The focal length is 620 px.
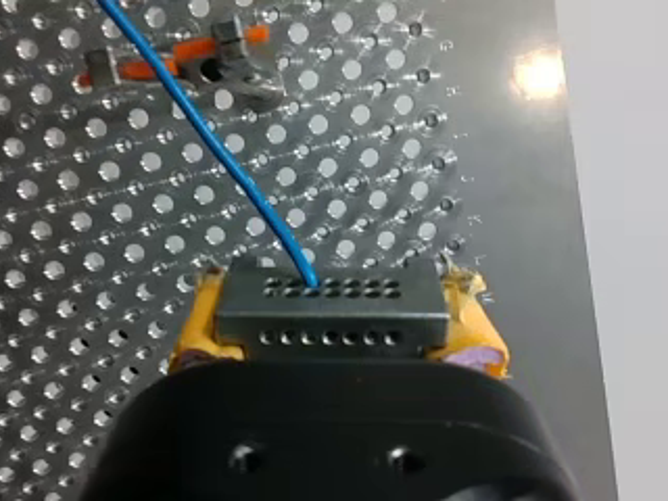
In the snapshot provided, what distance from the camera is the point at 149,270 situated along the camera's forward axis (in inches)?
11.89

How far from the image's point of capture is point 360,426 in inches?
3.00

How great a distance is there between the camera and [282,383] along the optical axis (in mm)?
83

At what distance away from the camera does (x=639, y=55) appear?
0.964 feet

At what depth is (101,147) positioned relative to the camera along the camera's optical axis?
0.290 metres

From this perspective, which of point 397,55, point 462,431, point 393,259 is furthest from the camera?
point 393,259

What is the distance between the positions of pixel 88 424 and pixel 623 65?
0.315m

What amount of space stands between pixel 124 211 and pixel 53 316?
6.4 centimetres

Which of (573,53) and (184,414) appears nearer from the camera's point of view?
(184,414)

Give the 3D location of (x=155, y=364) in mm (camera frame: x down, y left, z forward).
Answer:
(57, 89, 312)

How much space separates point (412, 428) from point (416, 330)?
39mm

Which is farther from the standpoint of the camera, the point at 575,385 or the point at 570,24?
the point at 575,385

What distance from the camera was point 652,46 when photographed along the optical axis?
0.292 meters

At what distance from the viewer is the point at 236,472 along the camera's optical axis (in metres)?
0.071

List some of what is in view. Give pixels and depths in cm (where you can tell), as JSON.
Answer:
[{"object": "blue cable", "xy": [205, 136]}, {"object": "orange-and-metal clip", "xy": [228, 63]}, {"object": "connector", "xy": [326, 314], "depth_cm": 11.3}]

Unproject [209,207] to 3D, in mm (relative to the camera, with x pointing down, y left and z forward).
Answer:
(-20, 59, 296)

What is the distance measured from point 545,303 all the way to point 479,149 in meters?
0.083

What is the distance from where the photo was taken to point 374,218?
0.973 feet
